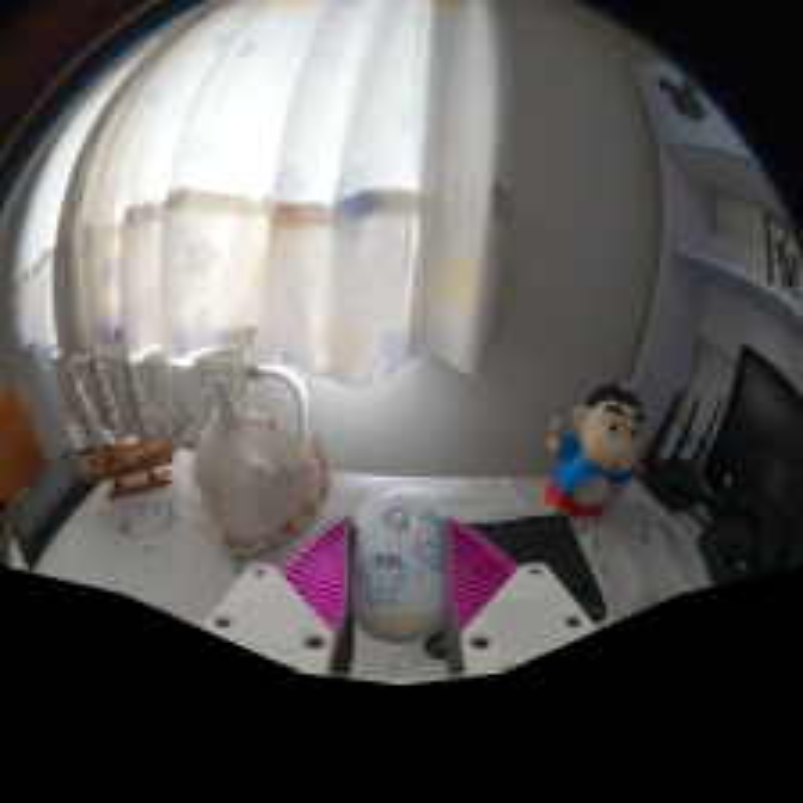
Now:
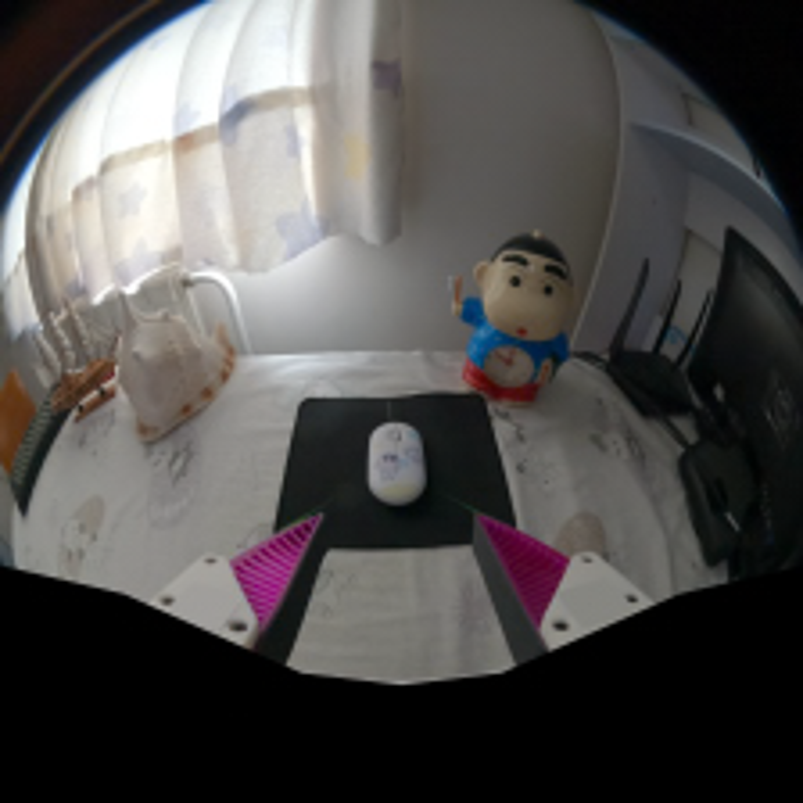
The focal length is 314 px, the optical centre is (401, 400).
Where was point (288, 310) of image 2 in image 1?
[356, 421]
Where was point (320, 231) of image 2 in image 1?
[407, 350]
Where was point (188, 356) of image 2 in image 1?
[299, 472]
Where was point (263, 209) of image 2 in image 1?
[375, 323]
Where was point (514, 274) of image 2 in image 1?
[613, 422]
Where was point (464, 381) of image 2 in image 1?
[549, 504]
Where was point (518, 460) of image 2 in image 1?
[599, 563]
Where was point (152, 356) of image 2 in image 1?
[270, 470]
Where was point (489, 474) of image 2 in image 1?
[584, 577]
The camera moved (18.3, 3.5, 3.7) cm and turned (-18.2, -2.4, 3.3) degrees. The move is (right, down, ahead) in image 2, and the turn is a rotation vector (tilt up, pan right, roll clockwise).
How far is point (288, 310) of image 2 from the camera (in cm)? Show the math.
Same point in image 1: (356, 421)
Lens distortion: too large to triangulate
Depth ≈ 67.2 cm
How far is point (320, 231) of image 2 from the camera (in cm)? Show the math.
Same point in image 1: (407, 350)
Lens distortion: too large to triangulate
Depth ≈ 52.2 cm
